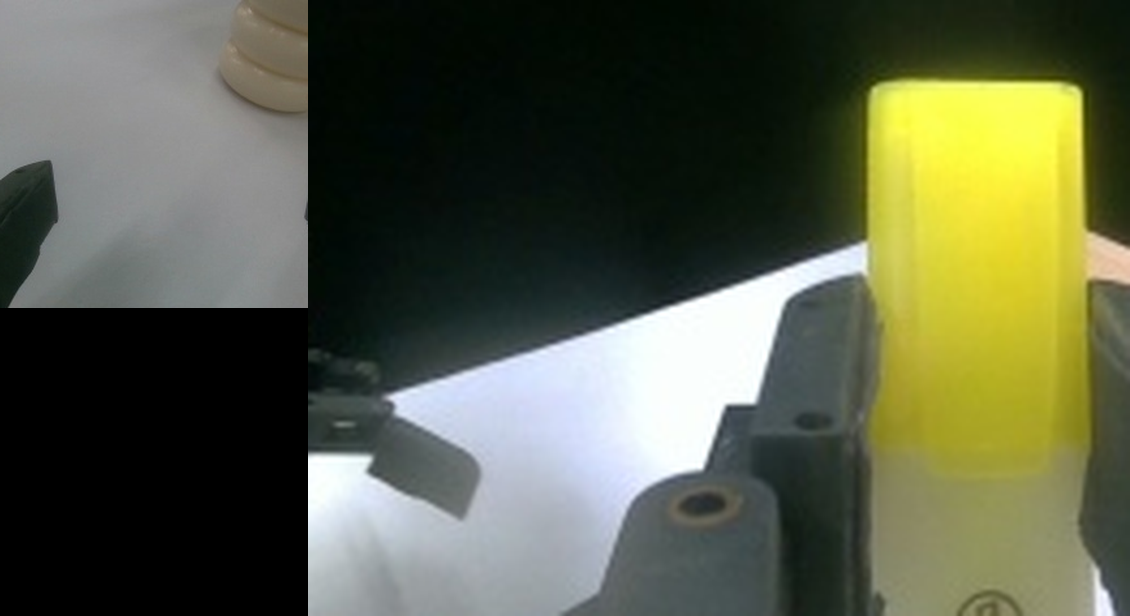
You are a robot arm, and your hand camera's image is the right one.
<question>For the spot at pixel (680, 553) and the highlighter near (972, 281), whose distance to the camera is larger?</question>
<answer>The highlighter near (972, 281)</answer>
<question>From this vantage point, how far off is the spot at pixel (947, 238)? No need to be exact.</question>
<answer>About 0.10 m</answer>
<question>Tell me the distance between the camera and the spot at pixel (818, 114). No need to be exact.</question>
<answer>About 0.98 m</answer>
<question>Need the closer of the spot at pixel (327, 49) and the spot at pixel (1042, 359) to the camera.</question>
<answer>The spot at pixel (1042, 359)</answer>
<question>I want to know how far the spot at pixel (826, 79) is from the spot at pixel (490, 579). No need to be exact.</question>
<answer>About 0.70 m</answer>
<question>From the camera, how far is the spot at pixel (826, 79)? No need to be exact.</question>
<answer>About 0.97 m</answer>
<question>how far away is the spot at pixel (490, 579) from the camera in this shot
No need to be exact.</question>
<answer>About 0.40 m</answer>
